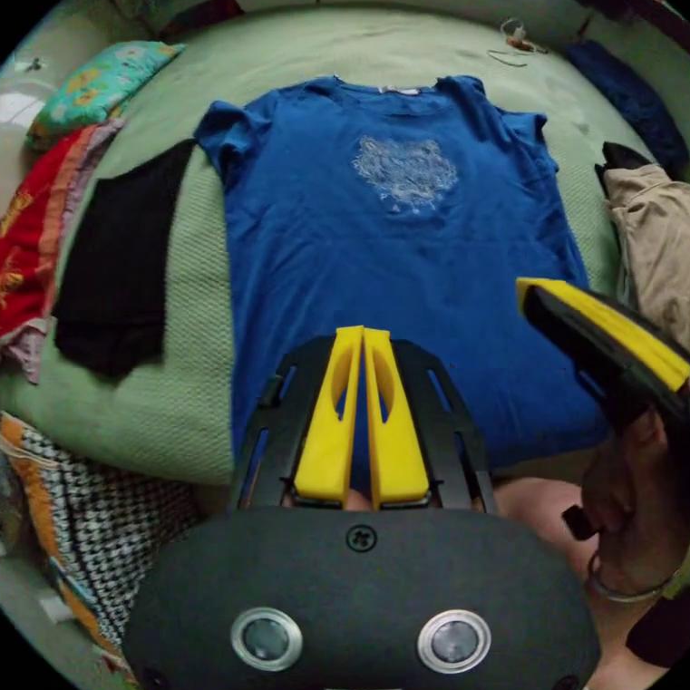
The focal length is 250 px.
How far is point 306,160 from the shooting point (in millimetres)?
326

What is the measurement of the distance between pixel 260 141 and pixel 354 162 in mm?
161

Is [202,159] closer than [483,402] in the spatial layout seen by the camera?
No

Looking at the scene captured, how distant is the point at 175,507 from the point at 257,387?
78.1 centimetres

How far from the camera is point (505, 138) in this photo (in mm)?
299

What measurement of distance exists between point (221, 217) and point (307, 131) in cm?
20.2

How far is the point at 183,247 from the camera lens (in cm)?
31.9

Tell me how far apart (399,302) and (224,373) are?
9.46 inches

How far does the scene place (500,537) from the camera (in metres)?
0.042

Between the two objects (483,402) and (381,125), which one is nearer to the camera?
(483,402)

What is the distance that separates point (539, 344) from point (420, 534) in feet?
1.103

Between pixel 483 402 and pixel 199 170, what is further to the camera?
pixel 199 170

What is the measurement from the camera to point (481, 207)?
0.306 m

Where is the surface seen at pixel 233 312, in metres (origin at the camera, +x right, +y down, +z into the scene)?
(-0.144, -0.042, 0.311)

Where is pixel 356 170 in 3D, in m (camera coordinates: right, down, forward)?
(0.013, -0.257, 0.323)

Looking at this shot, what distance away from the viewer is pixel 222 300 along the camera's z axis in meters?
0.318

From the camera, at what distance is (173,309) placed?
0.317m

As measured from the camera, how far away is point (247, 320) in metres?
0.307

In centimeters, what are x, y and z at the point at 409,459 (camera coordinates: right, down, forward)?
(1.9, 3.4, 7.0)

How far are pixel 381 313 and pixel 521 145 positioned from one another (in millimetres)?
393

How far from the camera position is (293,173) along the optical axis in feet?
1.062
